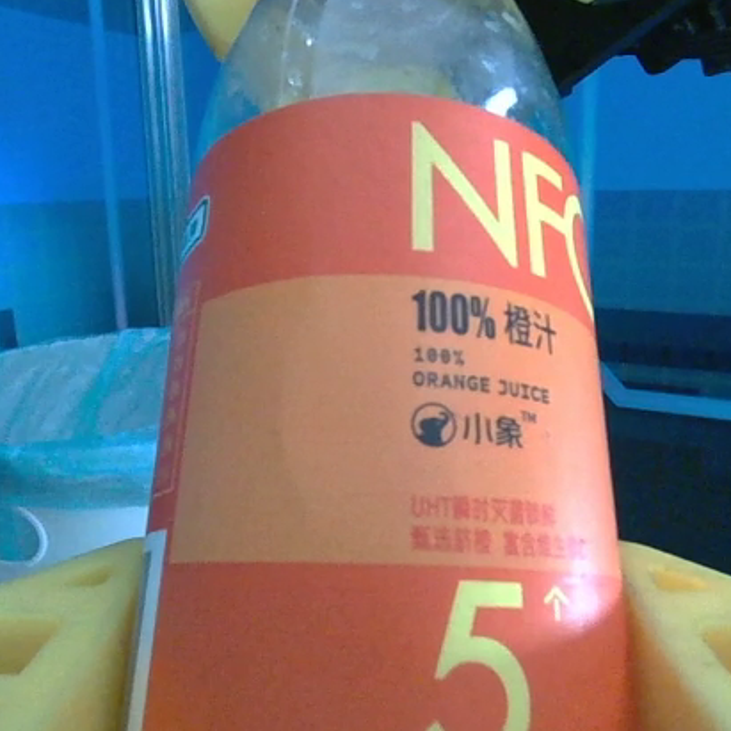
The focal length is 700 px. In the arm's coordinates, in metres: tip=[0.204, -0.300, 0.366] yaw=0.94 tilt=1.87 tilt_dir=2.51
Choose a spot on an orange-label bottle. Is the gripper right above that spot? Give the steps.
Orange-label bottle: at (385, 514)
Where the gripper would land: (375, 586)
Gap right in the image ≈ 0.000 m
Gap up in the image ≈ -0.024 m (measured in the arm's xy plane; from this camera angle, the point appears above the landing spot)
Image right, in the arm's axes = (cos(yaw), sin(yaw)) = (cos(0.94), sin(0.94)) = (0.590, 0.808)
Image up, in the arm's axes = (-sin(yaw), cos(yaw)) = (-0.808, 0.590)
Move = gap right · image right + gap up · image up = 0.000 · (0.590, 0.808) + (-0.024) · (-0.808, 0.590) = (0.019, -0.014) m
New position = tip + move = (0.204, -0.300) + (0.019, -0.014) = (0.223, -0.314) m
Distance to move = √(0.019² + (-0.014)²) = 0.024 m
Lined up (within 0.02 m)? 0.024 ≥ 0.02, so no
